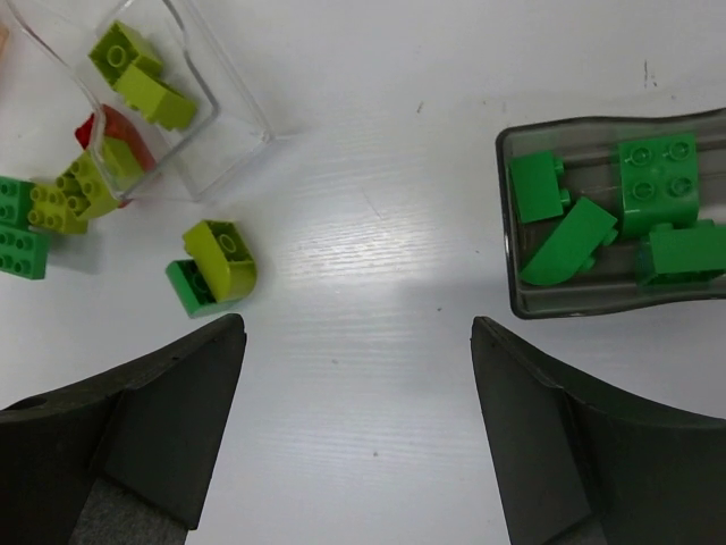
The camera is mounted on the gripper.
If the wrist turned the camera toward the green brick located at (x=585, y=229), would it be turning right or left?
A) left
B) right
B)
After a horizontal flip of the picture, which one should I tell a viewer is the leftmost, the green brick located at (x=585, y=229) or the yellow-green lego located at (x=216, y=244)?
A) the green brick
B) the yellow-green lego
A)
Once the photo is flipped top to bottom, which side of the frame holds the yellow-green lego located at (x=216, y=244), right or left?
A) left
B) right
A)
